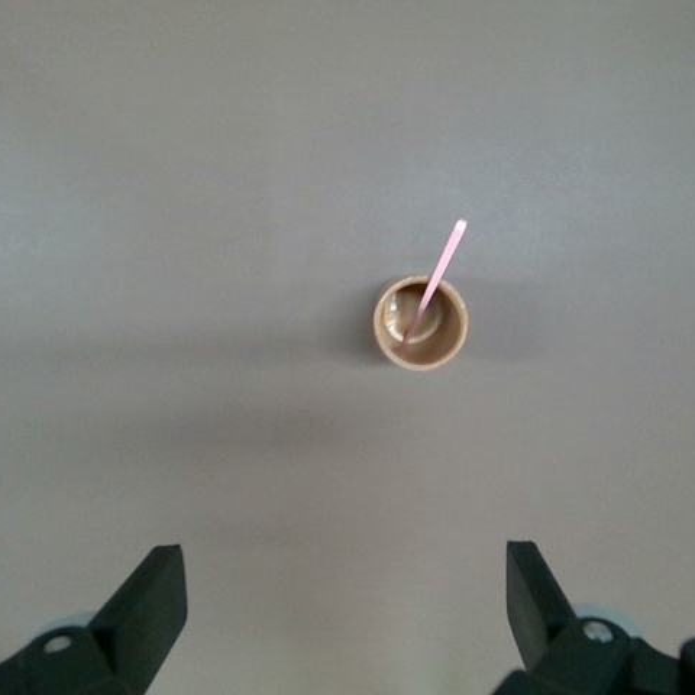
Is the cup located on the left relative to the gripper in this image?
no
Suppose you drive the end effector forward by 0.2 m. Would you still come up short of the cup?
yes
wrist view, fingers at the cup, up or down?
up
